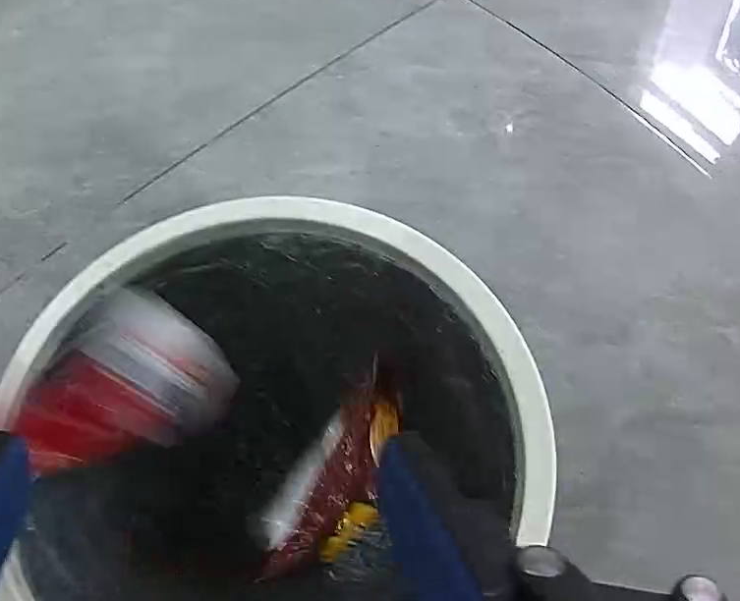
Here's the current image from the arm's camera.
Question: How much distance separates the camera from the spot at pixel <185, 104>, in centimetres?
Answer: approx. 67.2 cm

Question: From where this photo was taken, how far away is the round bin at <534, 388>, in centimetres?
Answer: approx. 23.5 cm

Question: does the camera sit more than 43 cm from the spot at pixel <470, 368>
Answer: nope

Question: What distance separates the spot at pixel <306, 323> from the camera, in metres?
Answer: approx. 0.325 m

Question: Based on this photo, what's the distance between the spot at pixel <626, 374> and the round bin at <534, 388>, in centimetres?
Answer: approx. 31.2 cm

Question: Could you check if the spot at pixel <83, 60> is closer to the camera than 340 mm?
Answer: nope

